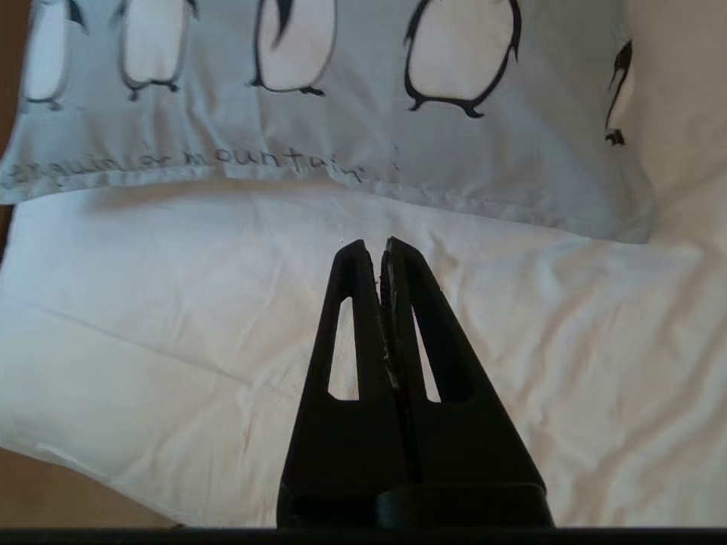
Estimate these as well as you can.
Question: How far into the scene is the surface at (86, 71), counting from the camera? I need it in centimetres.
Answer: 39.3 centimetres

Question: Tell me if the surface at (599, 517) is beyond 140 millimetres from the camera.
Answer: Yes

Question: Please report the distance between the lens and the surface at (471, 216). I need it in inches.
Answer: 16.1 inches

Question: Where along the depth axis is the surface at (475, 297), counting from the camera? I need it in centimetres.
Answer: 39.3 centimetres

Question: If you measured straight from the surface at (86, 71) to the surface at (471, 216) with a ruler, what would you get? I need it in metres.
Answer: 0.339 metres

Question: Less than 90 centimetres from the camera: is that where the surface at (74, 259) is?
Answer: Yes

